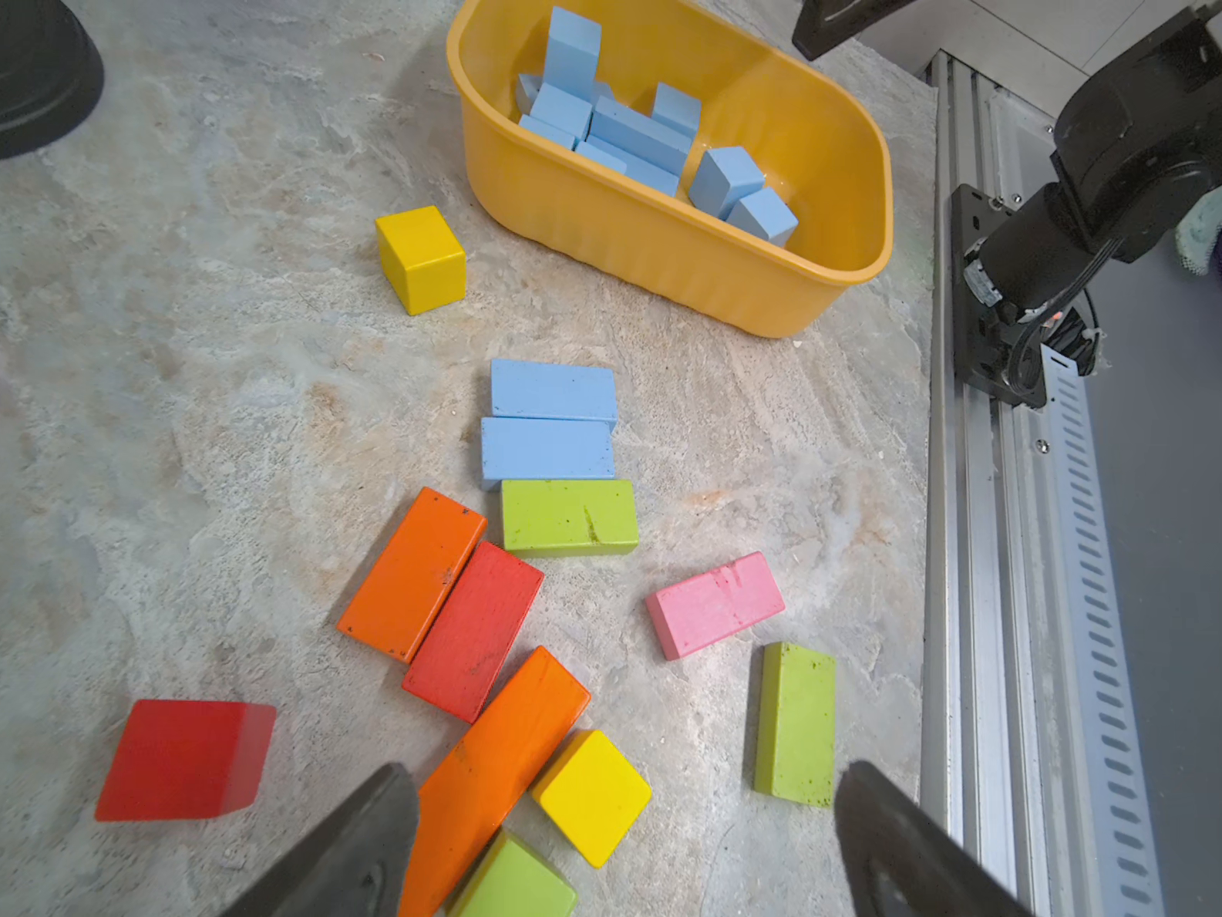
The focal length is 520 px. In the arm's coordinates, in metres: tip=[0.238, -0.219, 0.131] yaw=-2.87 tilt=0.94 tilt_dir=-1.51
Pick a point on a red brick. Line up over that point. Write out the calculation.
Red brick: pixel (476, 633)
Spot straight below the gripper: (556, 759)
Offset right in the image ≈ -0.031 m
Offset up in the image ≈ 0.039 m
Image right, in the arm's axes = (cos(yaw), sin(yaw)) = (cos(-2.87), sin(-2.87)) = (-0.963, -0.268)
Image up, in the arm's axes = (-sin(yaw), cos(yaw)) = (0.268, -0.963)
Move = offset right · image right + offset up · image up = -0.031 · (-0.963, -0.268) + 0.039 · (0.268, -0.963) = (0.040, -0.029) m
Target = tip + move = (0.238, -0.219) + (0.040, -0.029) = (0.278, -0.248) m
Length of the move = √(0.040² + (-0.029)²) = 0.049 m
Lined up already (within 0.02 m)? 0.049 ≥ 0.02, so no
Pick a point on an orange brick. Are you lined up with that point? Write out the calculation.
Orange brick: pixel (496, 761)
Spot straight below the gripper: (556, 759)
Offset right in the image ≈ -0.020 m
Offset up in the image ≈ -0.001 m
Image right, in the arm's axes = (cos(yaw), sin(yaw)) = (cos(-2.87), sin(-2.87)) = (-0.963, -0.268)
Image up, in the arm's axes = (-sin(yaw), cos(yaw)) = (0.268, -0.963)
Move = offset right · image right + offset up · image up = -0.020 · (-0.963, -0.268) + (-0.001) · (0.268, -0.963) = (0.019, 0.006) m
Target = tip + move = (0.238, -0.219) + (0.019, 0.006) = (0.257, -0.213) m
Length of the move = √(0.019² + 0.006²) = 0.01992 m
Lined up (within 0.02 m)? 0.01992 < 0.02, so yes
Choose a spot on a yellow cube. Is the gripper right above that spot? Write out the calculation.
Yellow cube: pixel (592, 798)
Spot straight below the gripper: (556, 759)
Offset right in the image ≈ 0.012 m
Offset up in the image ≈ -0.012 m
Image right, in the arm's axes = (cos(yaw), sin(yaw)) = (cos(-2.87), sin(-2.87)) = (-0.963, -0.268)
Image up, in the arm's axes = (-sin(yaw), cos(yaw)) = (0.268, -0.963)
Move = offset right · image right + offset up · image up = 0.012 · (-0.963, -0.268) + (-0.012) · (0.268, -0.963) = (-0.015, 0.008) m
Target = tip + move = (0.238, -0.219) + (-0.015, 0.008) = (0.223, -0.211) m
Length of the move = √((-0.015)² + 0.008²) = 0.017 m
Lined up (within 0.02 m)? 0.017 < 0.02, so yes
